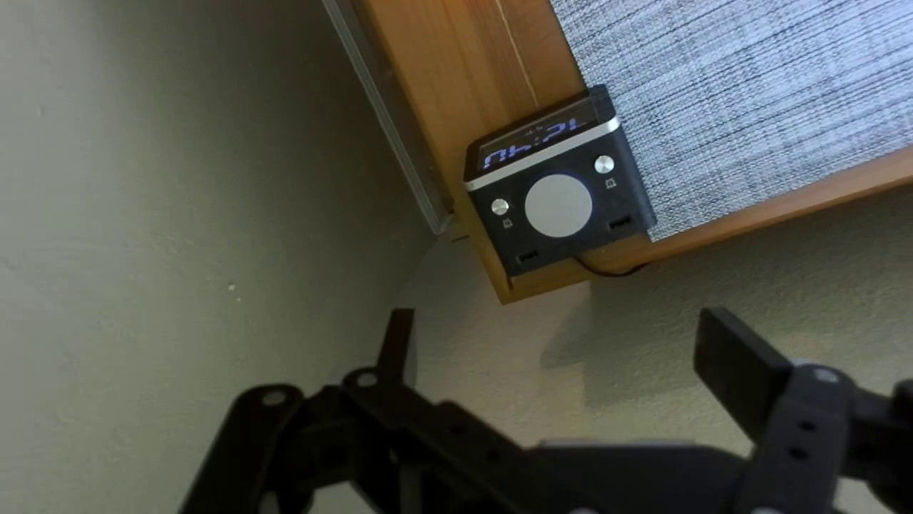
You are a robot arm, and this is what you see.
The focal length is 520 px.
### Jaw opening for the black alarm clock, in centimeters?
Approx. 9.6 cm.

### Judging by the image, how wide do you think the large round silver button is, in centimeters?
Approx. 3.9 cm.

### If you measured straight from the black alarm clock seen at (564, 165) to the large round silver button seen at (558, 206) with a ruler, what would you get, in centimeters?
Approx. 2.4 cm.

